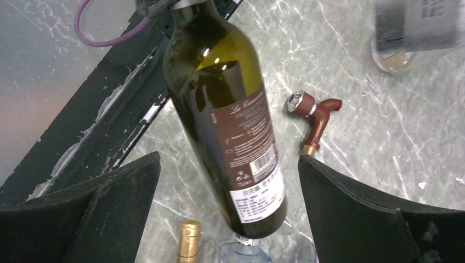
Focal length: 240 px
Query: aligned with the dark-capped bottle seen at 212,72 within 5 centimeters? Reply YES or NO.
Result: YES
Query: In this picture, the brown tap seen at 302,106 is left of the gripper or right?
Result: Right
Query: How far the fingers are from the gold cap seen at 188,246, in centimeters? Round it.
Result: Approximately 22 centimeters
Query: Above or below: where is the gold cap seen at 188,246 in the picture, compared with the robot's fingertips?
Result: Below
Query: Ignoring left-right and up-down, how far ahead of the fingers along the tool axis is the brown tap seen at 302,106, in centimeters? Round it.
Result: Approximately 18 centimeters
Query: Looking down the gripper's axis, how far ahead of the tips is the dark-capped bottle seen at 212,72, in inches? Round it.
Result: Approximately 2 inches
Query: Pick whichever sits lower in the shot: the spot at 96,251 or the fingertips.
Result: The spot at 96,251
